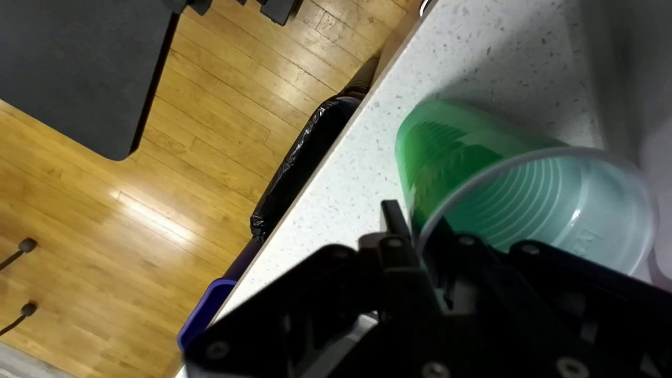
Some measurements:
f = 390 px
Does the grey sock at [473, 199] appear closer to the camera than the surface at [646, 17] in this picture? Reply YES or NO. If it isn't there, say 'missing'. missing
